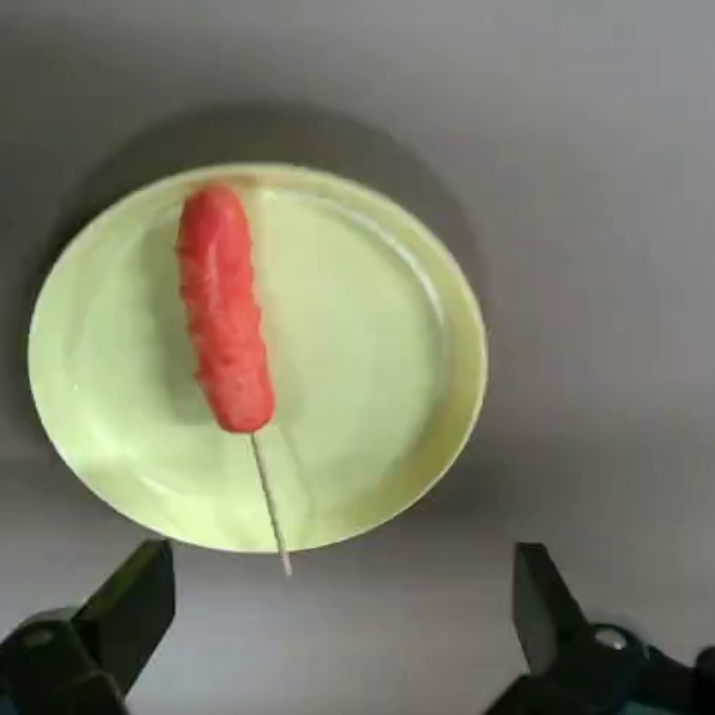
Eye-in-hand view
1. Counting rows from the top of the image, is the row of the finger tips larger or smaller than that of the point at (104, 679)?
smaller
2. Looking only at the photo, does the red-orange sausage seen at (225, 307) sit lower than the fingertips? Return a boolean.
false
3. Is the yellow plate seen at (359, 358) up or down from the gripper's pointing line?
up
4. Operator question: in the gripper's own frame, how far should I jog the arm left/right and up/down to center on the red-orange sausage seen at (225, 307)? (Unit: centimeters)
left by 4.8 centimeters and up by 6.4 centimeters
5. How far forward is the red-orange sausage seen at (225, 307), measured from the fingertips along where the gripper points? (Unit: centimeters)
around 6.3 centimeters
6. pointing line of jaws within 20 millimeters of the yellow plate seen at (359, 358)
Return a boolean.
false
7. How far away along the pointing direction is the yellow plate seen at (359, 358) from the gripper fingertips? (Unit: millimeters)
around 110 millimeters
